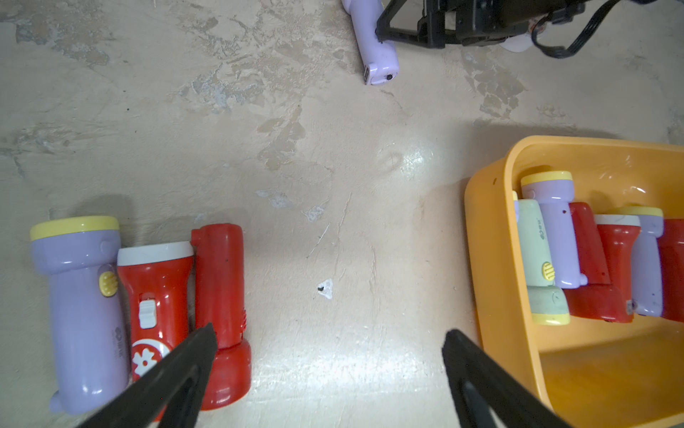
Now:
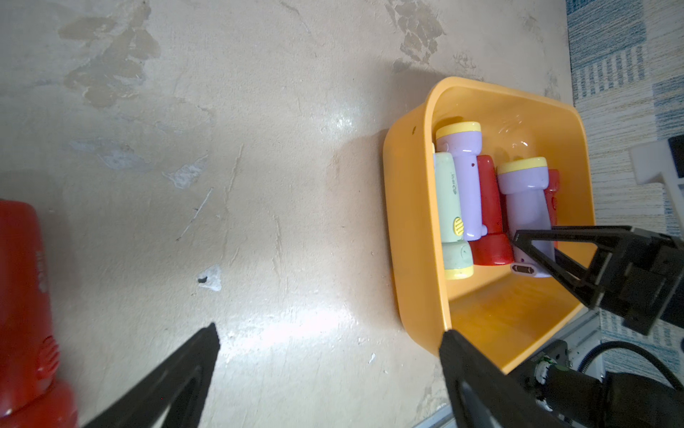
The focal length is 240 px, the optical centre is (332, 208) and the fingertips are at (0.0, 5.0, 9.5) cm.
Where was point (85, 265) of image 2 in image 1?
[257, 267]
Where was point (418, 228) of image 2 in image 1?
[501, 268]
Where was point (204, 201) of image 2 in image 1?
[324, 231]
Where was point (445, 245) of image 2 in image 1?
[531, 288]
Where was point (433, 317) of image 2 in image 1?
[521, 363]
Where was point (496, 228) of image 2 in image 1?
[600, 279]
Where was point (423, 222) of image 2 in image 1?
[506, 262]
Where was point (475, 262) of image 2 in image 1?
[572, 311]
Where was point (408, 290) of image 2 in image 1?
[492, 329]
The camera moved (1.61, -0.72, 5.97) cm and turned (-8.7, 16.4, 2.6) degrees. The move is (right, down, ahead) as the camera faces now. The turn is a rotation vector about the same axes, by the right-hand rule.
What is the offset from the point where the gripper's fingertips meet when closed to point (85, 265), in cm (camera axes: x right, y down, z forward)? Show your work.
Same point in image 1: (257, 267)
Lens distortion: small
Without the rotation = (257, 267) rotated by (8.7, -16.4, -2.6) degrees = (178, 240)
Parallax in x = 178 - 85 = 93 px
Pixels from centre = 178 - 332 = -154 px
Depth = (focal length * move right - pixels from centre * move ahead) / parallax = (240 * 1.61 - (-154) * 5.97) / 93 = (386.4 - (-919.38)) / 93 = 1305.78 / 93 = 14.0 cm
Right of the camera: about -14.5 cm
Down from the camera: about 3.2 cm
Offset = (right, down, depth) - fingertips = (-14.5, 3.2, 14.0) - (0.0, 5.0, 9.5) = (-14.5, -1.8, 4.5) cm
Between the fingers? no
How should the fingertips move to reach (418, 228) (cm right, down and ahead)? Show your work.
Same point in image 1: (501, 268)
Lens distortion: small, but non-square pixels can throw off triangulation
Depth by eye: about 19.6 cm
Right of the camera = (x - centre x) * depth / focal length = (418 - 332) * 19.6 / 240 = 7.0 cm
Down from the camera = (y - centre y) * depth / focal length = (228 - 208) * 19.6 / 240 = 1.6 cm
Offset = (right, down, depth) - fingertips = (7.0, 1.6, 19.6) - (0.0, 5.0, 9.5) = (7.0, -3.4, 10.1) cm
Between the fingers? no
